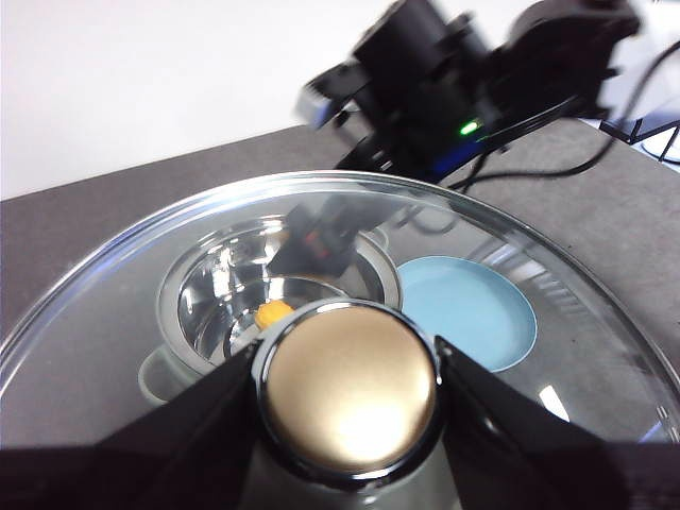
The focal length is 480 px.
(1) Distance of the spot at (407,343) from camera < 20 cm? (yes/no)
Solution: Yes
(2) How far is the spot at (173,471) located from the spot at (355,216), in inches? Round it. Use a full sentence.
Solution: The real-world distance between the spot at (173,471) and the spot at (355,216) is approximately 6 in.
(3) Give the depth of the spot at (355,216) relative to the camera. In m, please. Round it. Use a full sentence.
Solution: The distance between the lens and the spot at (355,216) is 0.21 m.
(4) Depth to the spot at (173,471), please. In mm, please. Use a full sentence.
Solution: From the lens, the spot at (173,471) is about 76 mm away.
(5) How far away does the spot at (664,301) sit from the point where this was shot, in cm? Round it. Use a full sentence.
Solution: The depth of the spot at (664,301) is 67 cm.
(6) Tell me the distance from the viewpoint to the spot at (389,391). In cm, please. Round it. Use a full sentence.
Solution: The spot at (389,391) is at a depth of 10 cm.
